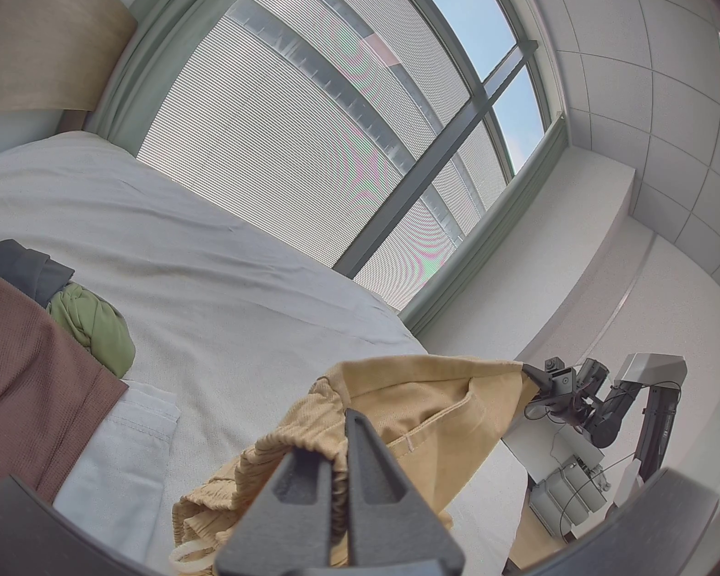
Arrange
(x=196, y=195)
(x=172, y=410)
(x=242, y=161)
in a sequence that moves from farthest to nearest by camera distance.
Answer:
(x=242, y=161)
(x=196, y=195)
(x=172, y=410)

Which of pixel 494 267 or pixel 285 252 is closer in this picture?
pixel 285 252

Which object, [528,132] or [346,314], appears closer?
[346,314]

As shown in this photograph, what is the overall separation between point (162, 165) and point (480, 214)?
7.405 ft

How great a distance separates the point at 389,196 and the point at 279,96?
2.977 ft

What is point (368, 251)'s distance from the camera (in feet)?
5.097

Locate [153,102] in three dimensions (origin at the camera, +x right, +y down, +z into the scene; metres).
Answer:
(-0.774, -0.729, 0.555)

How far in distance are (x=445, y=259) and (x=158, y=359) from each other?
81.32 inches

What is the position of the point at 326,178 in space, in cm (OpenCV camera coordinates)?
(-17.8, -61.6, 125.6)

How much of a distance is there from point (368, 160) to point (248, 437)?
144.0cm

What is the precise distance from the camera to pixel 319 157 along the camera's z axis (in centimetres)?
116.4

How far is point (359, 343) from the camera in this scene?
0.774m

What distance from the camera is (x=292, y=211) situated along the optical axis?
49.74 inches

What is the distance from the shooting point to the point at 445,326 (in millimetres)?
2145

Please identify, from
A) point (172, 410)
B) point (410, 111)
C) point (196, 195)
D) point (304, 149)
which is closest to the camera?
point (172, 410)

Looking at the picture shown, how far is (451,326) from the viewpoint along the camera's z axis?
6.949ft

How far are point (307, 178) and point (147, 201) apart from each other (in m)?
0.853

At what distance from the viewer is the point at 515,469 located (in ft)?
2.549

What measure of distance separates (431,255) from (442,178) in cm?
61.5

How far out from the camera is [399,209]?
1484 millimetres

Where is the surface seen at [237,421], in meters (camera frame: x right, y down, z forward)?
(-0.160, 0.181, 0.264)

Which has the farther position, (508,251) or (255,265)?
(508,251)

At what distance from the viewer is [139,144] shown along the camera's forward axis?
62.4 centimetres
